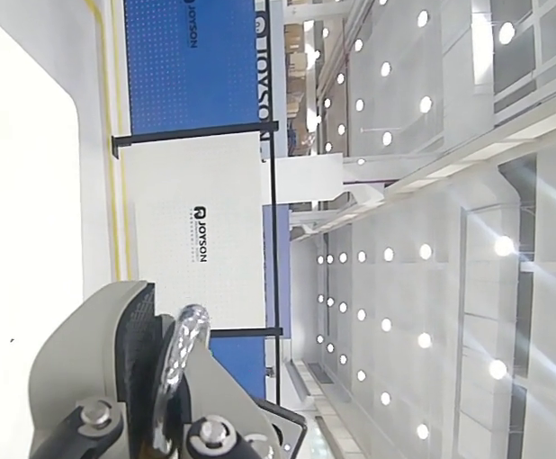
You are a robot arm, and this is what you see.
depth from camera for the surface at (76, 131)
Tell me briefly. Relative to the camera, the surface at (76, 131) sits at a depth of 0.62 meters.
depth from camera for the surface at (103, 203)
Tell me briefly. Relative to the camera, the surface at (103, 203) sits at a depth of 2.80 meters.
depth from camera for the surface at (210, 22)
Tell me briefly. Relative to the camera, the surface at (210, 22) sits at a depth of 3.16 meters.
